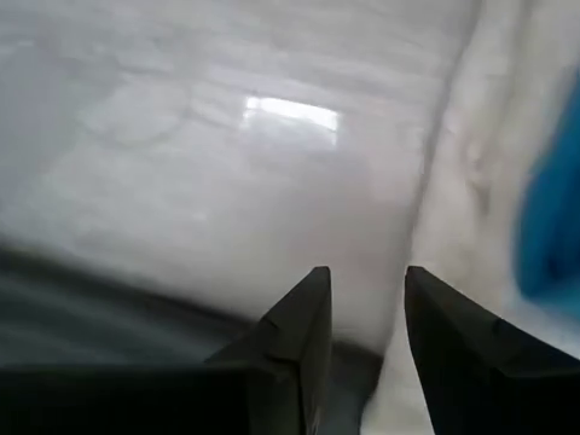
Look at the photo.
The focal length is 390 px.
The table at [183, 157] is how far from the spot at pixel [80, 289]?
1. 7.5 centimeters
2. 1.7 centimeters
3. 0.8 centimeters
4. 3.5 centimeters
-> 1
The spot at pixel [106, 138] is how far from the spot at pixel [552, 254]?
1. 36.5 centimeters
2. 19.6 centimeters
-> 2
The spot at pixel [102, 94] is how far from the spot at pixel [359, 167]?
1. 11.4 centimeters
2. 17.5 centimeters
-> 1
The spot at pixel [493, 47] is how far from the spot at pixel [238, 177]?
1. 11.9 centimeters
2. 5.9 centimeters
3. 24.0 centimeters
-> 1
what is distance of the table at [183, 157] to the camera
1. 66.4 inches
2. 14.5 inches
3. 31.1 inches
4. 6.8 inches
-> 4
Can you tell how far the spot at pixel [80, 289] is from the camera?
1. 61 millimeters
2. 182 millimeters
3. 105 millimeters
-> 2
